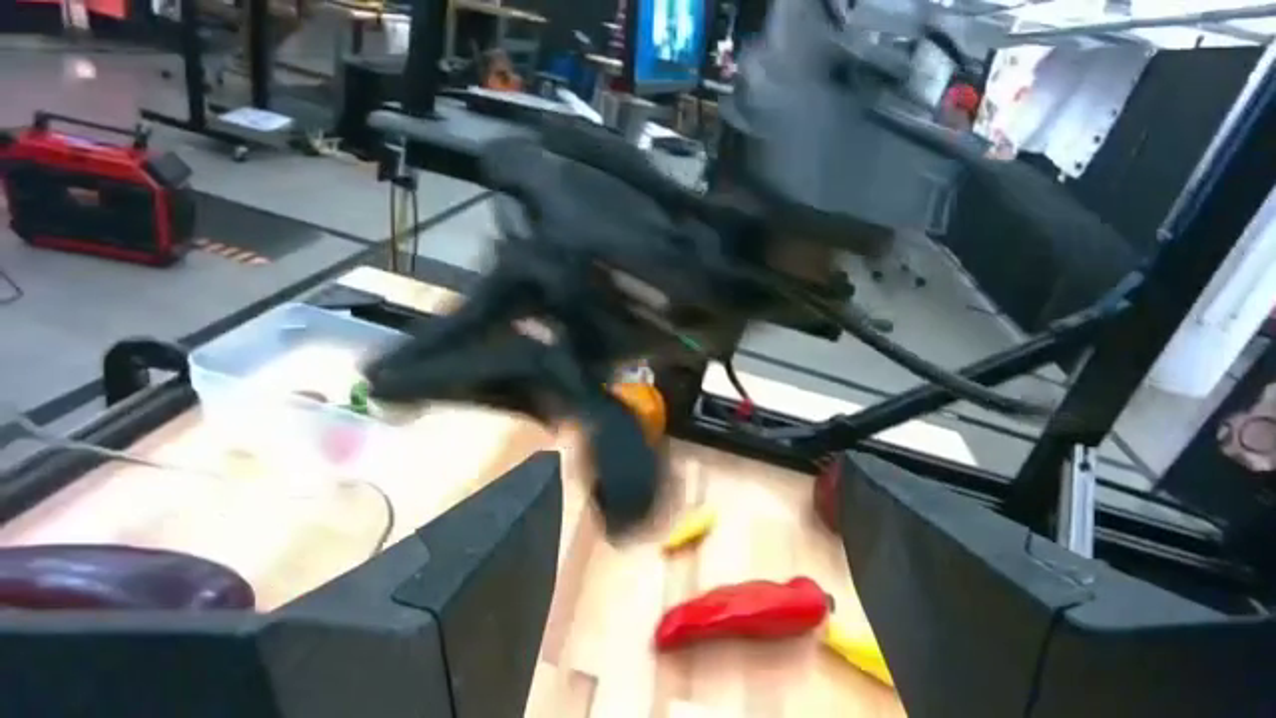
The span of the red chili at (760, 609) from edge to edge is 3.2 centimeters.
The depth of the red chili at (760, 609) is 42.3 centimeters.
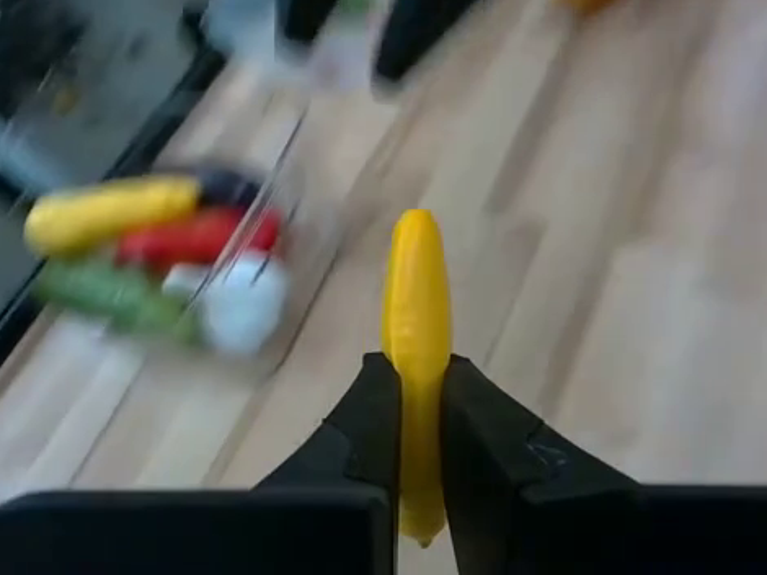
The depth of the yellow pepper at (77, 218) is 36.5 centimeters.
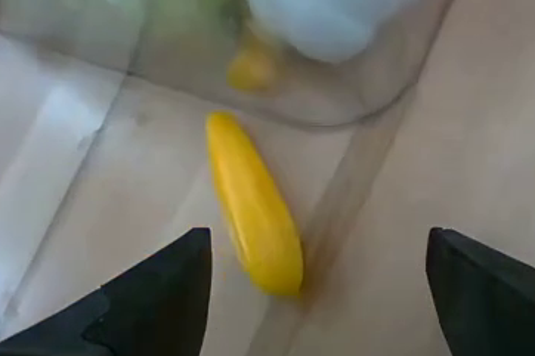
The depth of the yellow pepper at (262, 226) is 13.7 centimeters.
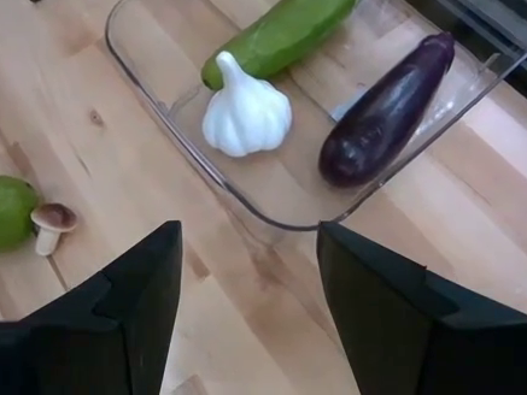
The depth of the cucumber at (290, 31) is 28.1 centimeters.
